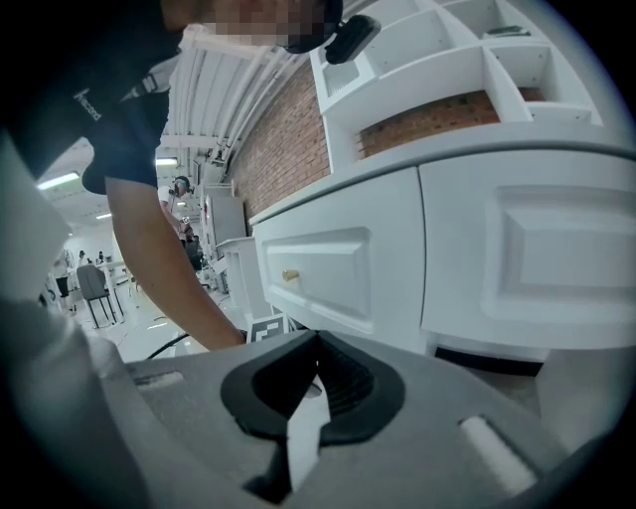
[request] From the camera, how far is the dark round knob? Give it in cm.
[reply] not in the image
